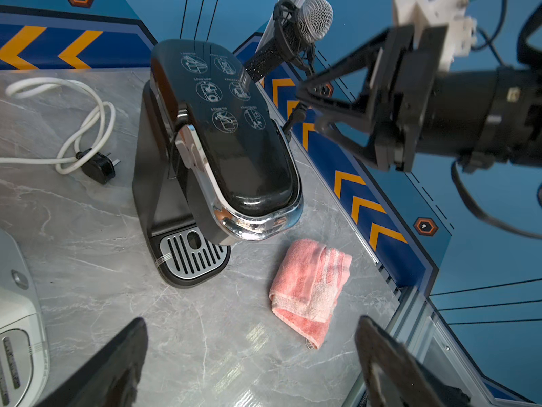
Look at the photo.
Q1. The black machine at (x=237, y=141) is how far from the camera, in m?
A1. The camera is 0.186m from the black machine at (x=237, y=141).

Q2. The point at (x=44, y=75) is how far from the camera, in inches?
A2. It's 14.2in away.

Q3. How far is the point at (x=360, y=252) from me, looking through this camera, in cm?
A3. The point at (x=360, y=252) sits about 57.2cm away.

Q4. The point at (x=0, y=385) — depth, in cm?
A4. The camera is 19.7cm from the point at (x=0, y=385).

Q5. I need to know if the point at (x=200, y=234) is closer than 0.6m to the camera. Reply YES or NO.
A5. YES.

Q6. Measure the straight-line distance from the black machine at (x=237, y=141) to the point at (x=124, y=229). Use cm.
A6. Just about 25.2cm.

